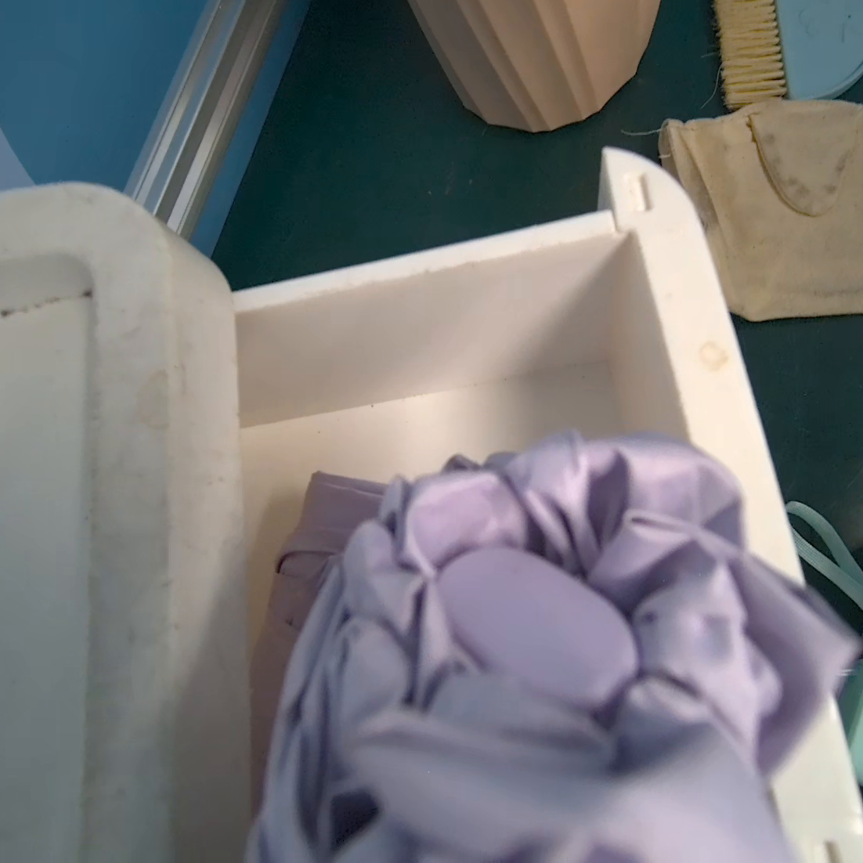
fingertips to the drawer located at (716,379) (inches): 3.0
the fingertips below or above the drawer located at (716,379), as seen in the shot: below
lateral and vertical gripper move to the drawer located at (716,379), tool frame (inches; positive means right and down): (1.8, -1.9)
